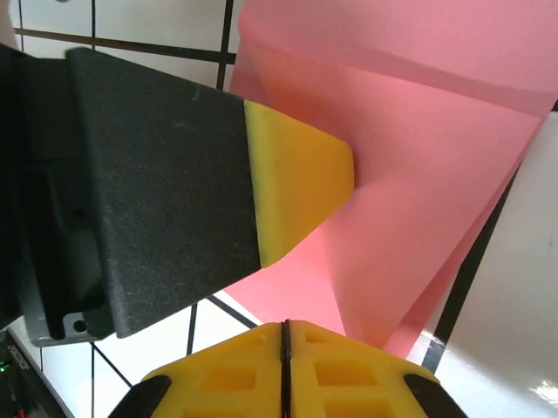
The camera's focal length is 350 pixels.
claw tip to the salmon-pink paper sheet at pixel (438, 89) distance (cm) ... 8
